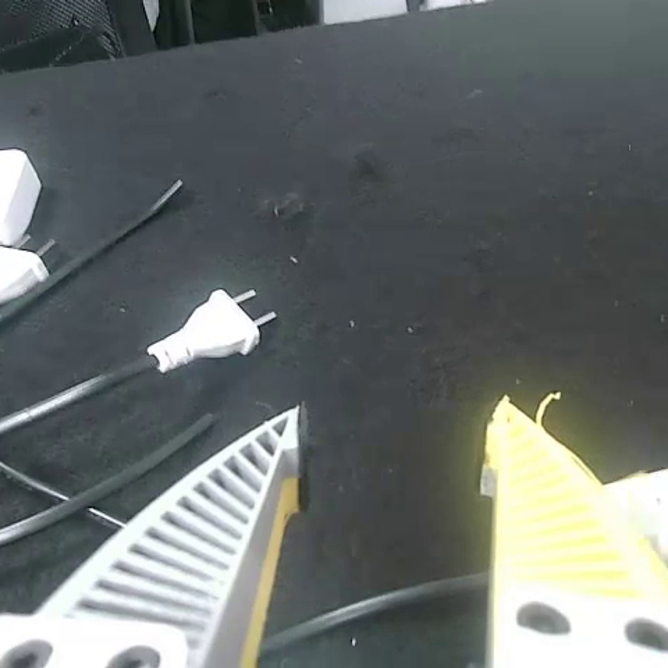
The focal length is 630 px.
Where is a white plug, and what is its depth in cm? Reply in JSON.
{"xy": [220, 330], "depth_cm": 23.3}
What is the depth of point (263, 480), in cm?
10.3
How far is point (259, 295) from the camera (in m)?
0.266
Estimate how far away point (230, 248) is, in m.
0.285
